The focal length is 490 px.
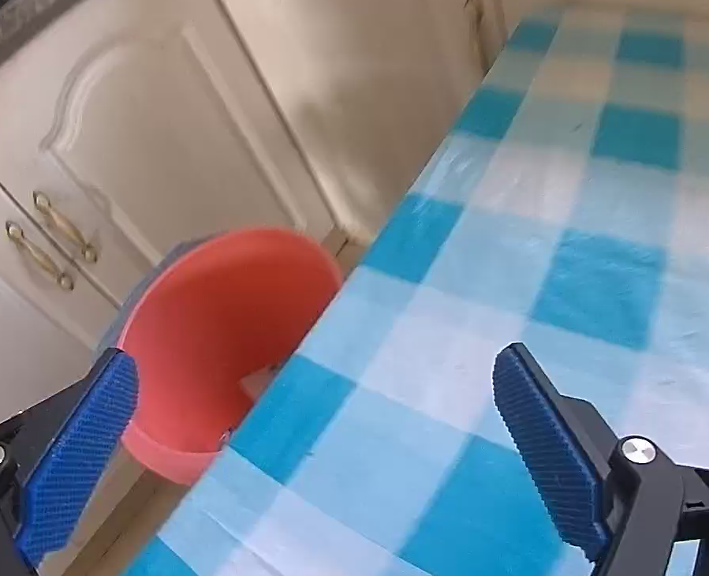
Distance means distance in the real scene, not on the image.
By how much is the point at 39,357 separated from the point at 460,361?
604mm

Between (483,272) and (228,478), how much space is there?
0.153 metres

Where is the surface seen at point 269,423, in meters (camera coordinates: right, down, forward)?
(-0.038, 0.063, 0.216)

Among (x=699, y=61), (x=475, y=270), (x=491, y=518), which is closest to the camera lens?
(x=491, y=518)

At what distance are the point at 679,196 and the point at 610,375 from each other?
11.1 centimetres

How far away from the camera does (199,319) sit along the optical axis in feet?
1.522

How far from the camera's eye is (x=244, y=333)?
1.659 ft

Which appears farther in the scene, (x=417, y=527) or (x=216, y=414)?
(x=216, y=414)

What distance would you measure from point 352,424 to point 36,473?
0.151 metres

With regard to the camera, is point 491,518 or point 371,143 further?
point 371,143

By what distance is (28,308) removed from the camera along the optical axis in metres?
0.540

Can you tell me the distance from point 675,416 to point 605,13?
35.1cm

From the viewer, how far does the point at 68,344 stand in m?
0.602

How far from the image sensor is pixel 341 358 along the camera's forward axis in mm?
227

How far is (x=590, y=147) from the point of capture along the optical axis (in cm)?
25.3

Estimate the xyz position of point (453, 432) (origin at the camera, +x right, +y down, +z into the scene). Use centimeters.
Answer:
(4.0, 5.9, 18.8)

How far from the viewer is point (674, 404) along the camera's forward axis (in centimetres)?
15.9

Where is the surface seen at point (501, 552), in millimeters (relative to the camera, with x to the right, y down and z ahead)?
(54, 97, 152)

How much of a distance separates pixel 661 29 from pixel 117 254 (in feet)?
2.273

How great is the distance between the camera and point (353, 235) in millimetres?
1002

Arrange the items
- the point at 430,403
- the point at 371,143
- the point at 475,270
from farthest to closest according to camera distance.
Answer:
the point at 371,143 → the point at 475,270 → the point at 430,403

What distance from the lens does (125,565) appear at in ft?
2.380

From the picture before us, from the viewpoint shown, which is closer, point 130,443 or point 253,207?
point 130,443
